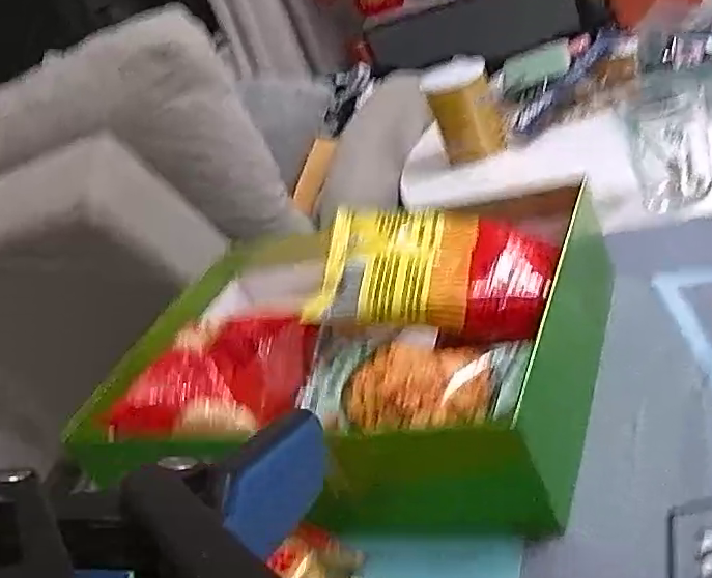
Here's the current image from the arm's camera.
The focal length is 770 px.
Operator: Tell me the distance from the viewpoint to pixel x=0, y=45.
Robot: 65.4 in.
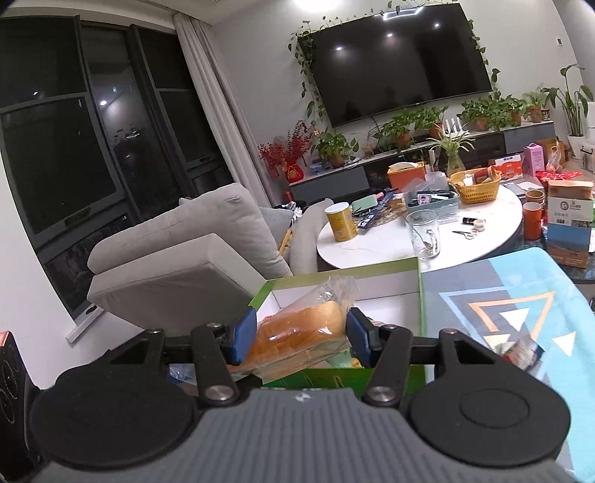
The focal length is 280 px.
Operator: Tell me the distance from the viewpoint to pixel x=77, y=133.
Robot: 38.6 in.
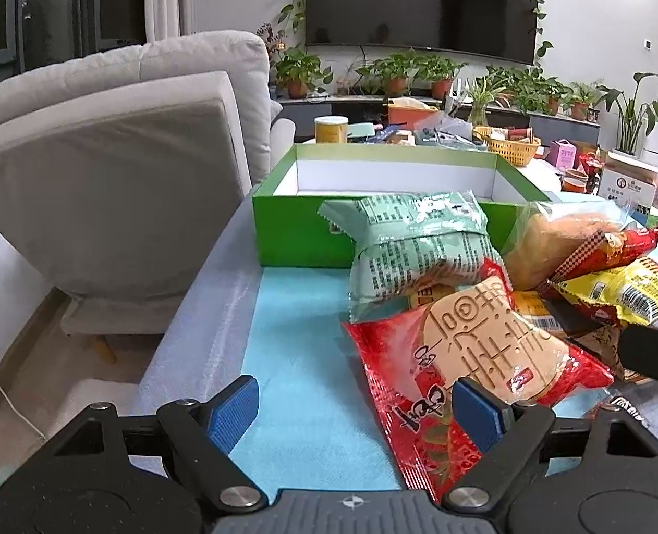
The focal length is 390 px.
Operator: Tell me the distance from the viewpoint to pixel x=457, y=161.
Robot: 19.1 in.
